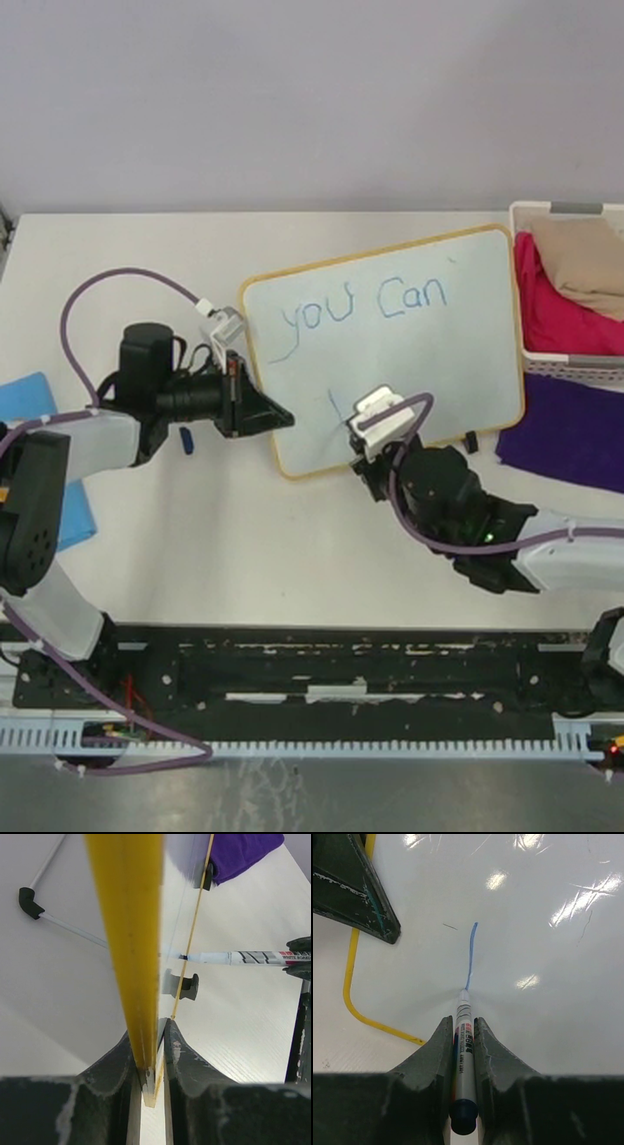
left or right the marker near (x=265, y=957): right
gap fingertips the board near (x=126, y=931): 10.3 centimetres
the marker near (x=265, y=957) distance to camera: 18.5 centimetres
